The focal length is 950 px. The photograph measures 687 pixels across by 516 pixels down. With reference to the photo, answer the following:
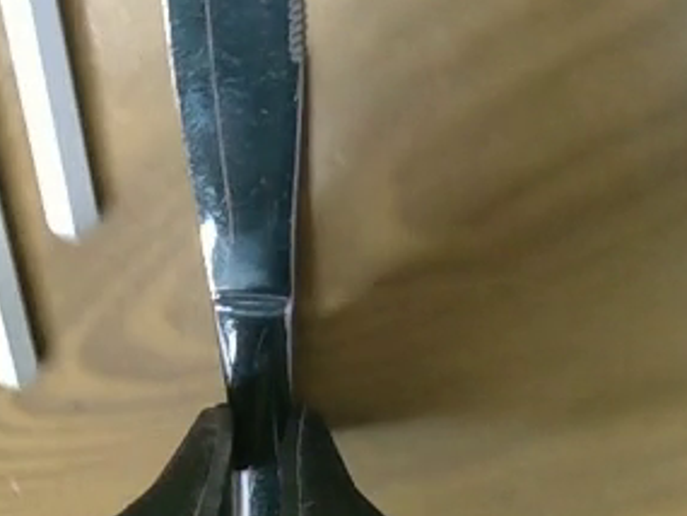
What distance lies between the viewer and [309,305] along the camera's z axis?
140 mm

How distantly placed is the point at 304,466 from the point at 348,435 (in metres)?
0.039

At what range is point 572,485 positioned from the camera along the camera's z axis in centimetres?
14.5

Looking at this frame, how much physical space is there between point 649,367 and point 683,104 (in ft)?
0.125

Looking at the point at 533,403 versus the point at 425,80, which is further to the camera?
the point at 533,403

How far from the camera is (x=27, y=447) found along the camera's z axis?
0.176m

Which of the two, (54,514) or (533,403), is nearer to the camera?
(533,403)

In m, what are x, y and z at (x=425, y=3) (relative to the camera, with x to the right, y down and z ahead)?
(0.009, -0.029, 0.112)

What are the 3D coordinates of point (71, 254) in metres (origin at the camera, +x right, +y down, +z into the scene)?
(-0.043, 0.000, 0.147)

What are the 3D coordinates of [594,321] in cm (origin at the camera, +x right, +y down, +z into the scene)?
(3.4, 0.9, 12.9)

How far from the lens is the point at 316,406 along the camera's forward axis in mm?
150

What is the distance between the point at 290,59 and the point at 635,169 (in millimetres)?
44

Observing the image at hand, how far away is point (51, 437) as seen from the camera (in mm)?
172

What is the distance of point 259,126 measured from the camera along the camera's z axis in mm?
123

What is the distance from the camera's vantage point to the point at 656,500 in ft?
0.466

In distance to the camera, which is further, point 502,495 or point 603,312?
point 502,495

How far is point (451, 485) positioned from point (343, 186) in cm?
5.5

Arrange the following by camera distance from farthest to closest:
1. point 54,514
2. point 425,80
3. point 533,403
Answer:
1. point 54,514
2. point 533,403
3. point 425,80

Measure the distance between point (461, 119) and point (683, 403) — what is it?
0.051 metres

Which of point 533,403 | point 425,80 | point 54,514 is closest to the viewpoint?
point 425,80

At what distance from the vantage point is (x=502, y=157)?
0.393 feet

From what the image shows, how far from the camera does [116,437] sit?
0.167 m
